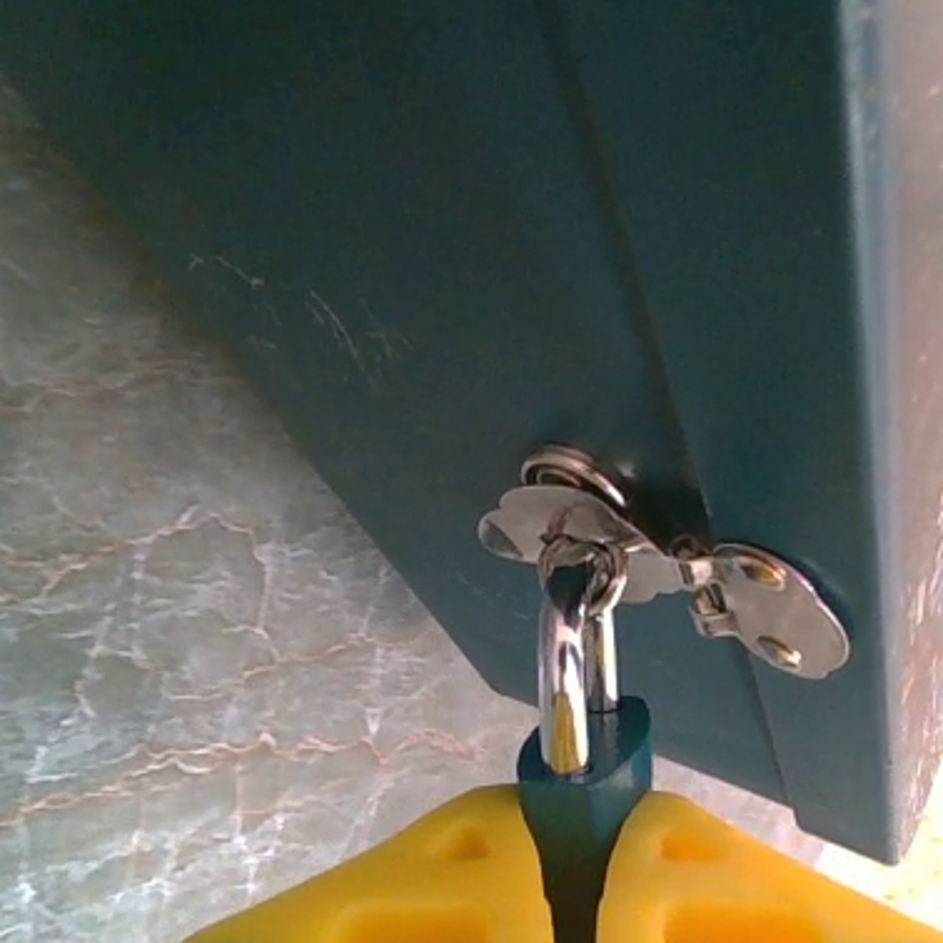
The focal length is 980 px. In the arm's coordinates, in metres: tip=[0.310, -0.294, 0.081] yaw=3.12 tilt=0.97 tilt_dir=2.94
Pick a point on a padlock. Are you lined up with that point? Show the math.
Padlock: pixel (577, 767)
Where the gripper would land, going straight down: (143, 591)
Offset right in the picture ≈ 0.000 m
Offset up in the picture ≈ 0.014 m (as if seen from straight overhead; perspective puts the point's pixel below the landing spot)
Picture right, in the arm's axes = (cos(yaw), sin(yaw)) = (cos(3.12), sin(3.12)) = (-1.000, 0.022)
Picture up, in the arm's axes = (-sin(yaw), cos(yaw)) = (-0.022, -1.000)
Move = offset right × picture right + offset up × picture up = 0.000 × (-1.000, 0.022) + 0.014 × (-0.022, -1.000) = (0.000, -0.014) m
New position = tip + move = (0.310, -0.294) + (0.000, -0.014) = (0.310, -0.308) m
Length of the move = √(0.000² + (-0.014)²) = 0.014 m
Lined up (within 0.02 m)? 0.014 < 0.02, so yes
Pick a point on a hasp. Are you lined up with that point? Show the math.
Hasp: pixel (687, 567)
Where the gripper would land, going straight down: (143, 591)
Offset right in the picture ≈ 0.015 m
Offset up in the picture ≈ 0.026 m
Picture right, in the arm's axes = (cos(yaw), sin(yaw)) = (cos(3.12), sin(3.12)) = (-1.000, 0.022)
Picture up, in the arm's axes = (-sin(yaw), cos(yaw)) = (-0.022, -1.000)
Move = offset right × picture right + offset up × picture up = 0.015 × (-1.000, 0.022) + 0.026 × (-0.022, -1.000) = (-0.016, -0.026) m
New position = tip + move = (0.310, -0.294) + (-0.016, -0.026) = (0.294, -0.320) m
Length of the move = √((-0.016)² + (-0.026)²) = 0.031 m
Lined up (within 0.02 m)? 0.031 ≥ 0.02, so no
